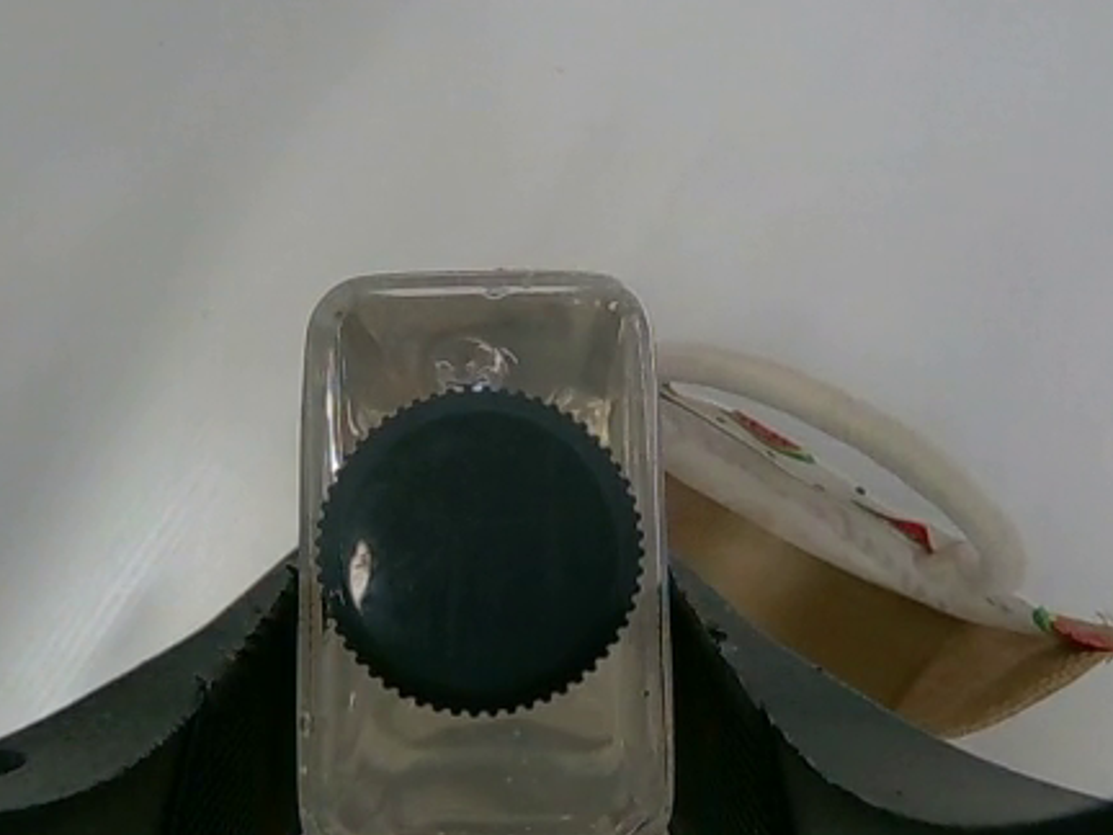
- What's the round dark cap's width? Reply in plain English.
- The round dark cap: about 32 millimeters.
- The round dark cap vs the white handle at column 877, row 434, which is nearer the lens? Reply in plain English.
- The round dark cap, I think.
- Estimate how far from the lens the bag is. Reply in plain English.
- 335 millimeters or so.
